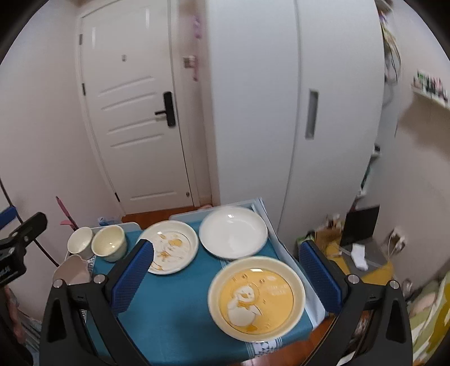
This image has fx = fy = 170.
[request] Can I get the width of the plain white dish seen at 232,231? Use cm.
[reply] About 17.7cm.
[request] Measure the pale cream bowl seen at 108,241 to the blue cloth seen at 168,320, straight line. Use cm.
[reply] About 29.0cm.
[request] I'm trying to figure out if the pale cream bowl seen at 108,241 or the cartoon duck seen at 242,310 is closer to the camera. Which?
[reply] The cartoon duck.
